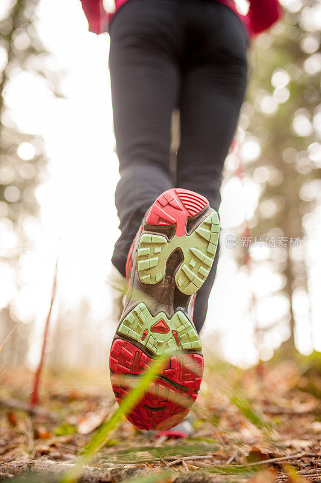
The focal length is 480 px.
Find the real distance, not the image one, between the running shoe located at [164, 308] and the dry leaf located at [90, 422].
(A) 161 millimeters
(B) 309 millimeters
B
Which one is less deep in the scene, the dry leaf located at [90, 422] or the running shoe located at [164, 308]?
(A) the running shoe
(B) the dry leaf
A
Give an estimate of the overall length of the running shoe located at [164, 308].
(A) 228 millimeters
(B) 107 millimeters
A
